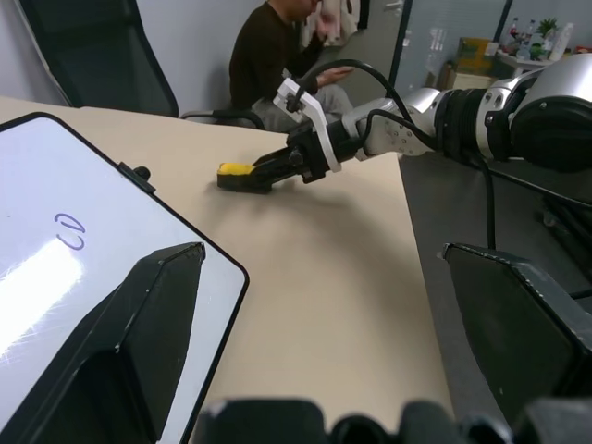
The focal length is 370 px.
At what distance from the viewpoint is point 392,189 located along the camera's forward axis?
49.3 cm

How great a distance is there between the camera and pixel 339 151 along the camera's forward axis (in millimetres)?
407

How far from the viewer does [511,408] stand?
73 mm

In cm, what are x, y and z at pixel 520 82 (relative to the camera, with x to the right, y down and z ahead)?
(18.7, -11.8, 30.1)

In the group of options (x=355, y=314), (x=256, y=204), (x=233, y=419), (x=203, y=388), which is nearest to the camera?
(x=233, y=419)

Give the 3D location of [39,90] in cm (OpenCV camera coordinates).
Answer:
(-69.2, -36.1, 97.0)

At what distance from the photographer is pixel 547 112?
0.261 m

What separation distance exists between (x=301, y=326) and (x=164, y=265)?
0.737 ft

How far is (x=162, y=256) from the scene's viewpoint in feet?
0.267

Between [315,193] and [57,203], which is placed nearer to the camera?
[57,203]

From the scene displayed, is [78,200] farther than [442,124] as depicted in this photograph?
No

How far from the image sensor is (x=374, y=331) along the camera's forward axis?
0.291 meters

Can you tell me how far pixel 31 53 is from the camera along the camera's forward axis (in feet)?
3.068

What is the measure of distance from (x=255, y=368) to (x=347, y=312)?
0.306 feet

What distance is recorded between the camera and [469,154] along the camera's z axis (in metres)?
0.334

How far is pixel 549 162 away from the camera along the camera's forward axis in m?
0.280

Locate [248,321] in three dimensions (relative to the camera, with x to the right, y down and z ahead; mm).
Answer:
(-37, 76, 282)

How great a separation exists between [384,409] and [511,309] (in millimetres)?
196

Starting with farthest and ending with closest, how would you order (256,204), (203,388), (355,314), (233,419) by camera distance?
(256,204) → (355,314) → (203,388) → (233,419)

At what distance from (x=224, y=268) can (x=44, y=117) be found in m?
0.175

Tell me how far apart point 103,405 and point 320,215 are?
1.216 ft

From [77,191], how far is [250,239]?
0.540 feet

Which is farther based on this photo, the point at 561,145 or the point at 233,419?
the point at 561,145
